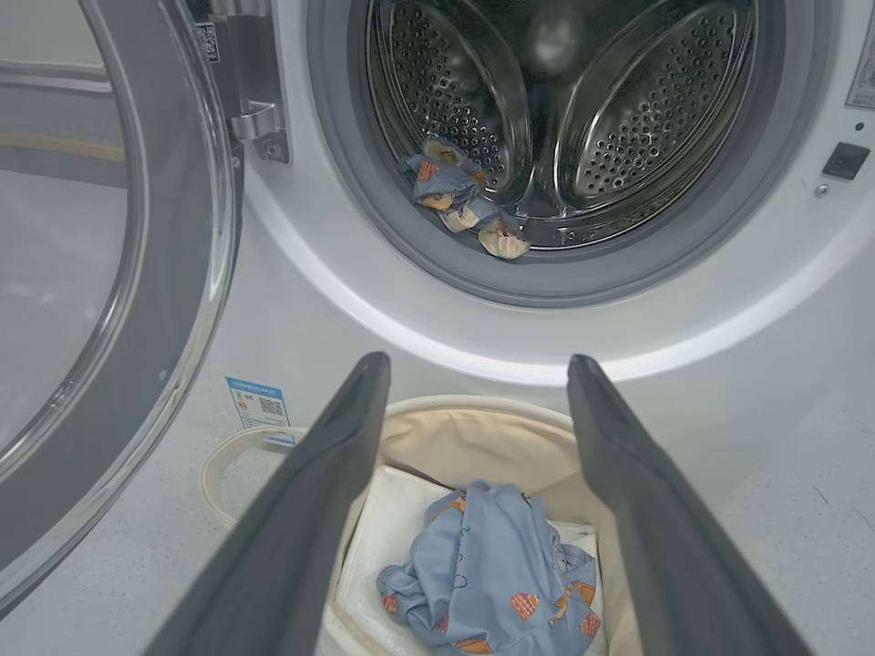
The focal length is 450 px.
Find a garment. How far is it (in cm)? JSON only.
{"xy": [489, 593], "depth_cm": 34.8}
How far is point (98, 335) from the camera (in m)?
0.24
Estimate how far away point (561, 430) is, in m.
0.46
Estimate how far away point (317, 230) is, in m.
0.39
